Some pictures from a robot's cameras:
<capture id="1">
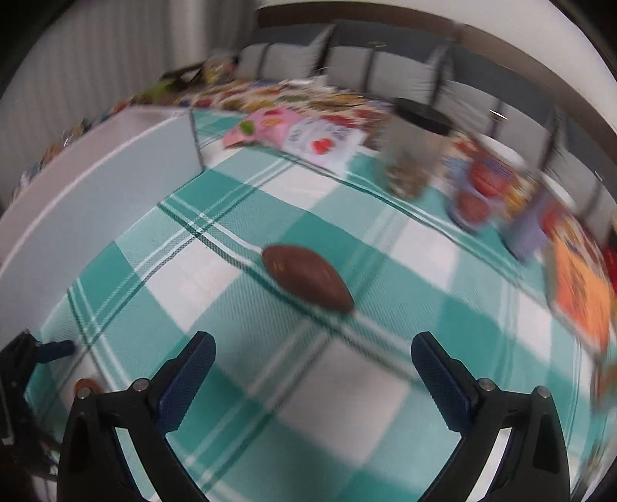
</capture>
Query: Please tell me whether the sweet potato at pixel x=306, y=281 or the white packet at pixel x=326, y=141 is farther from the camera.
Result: The white packet.
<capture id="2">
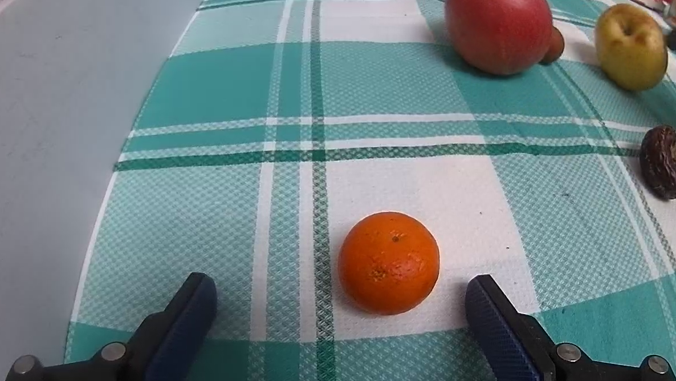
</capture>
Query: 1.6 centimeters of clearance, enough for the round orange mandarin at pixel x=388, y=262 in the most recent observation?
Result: No.
